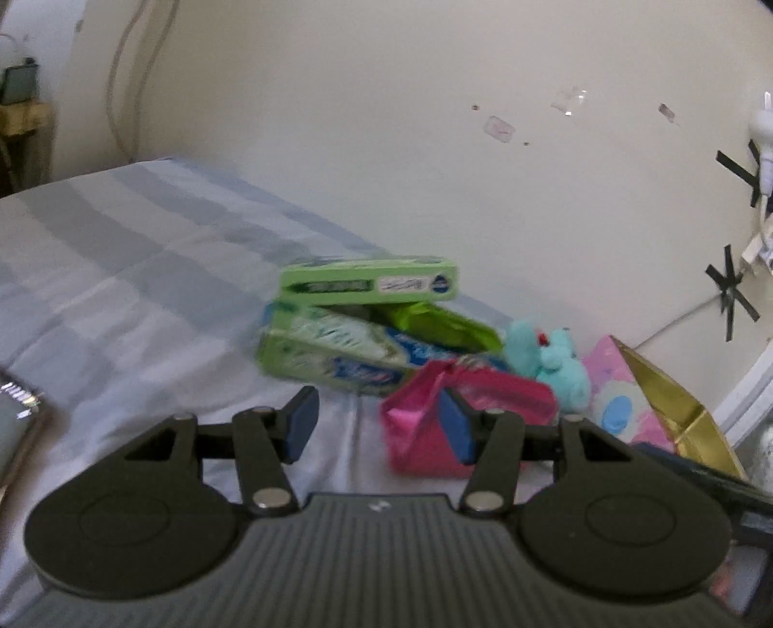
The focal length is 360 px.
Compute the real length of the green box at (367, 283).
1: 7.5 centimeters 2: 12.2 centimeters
2: 12.2 centimeters
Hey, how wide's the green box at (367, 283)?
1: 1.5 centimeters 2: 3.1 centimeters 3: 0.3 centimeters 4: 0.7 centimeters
2: 3.1 centimeters
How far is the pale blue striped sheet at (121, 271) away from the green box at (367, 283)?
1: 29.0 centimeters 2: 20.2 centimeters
2: 20.2 centimeters
